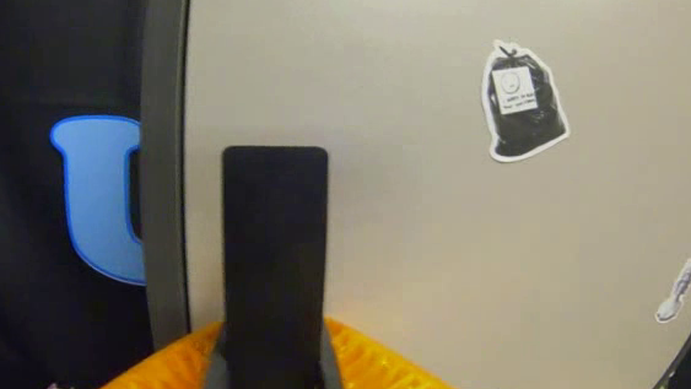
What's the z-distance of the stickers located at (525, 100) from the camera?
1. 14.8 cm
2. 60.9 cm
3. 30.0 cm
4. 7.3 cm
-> 1
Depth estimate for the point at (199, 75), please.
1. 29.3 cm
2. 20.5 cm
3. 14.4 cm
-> 3
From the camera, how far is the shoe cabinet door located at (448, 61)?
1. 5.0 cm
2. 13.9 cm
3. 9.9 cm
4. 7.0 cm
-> 2
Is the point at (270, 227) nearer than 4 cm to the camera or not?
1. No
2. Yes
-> 1
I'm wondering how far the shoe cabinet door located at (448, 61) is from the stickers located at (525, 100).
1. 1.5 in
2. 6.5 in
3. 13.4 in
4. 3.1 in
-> 1
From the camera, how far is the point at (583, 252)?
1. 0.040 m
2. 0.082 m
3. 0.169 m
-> 3
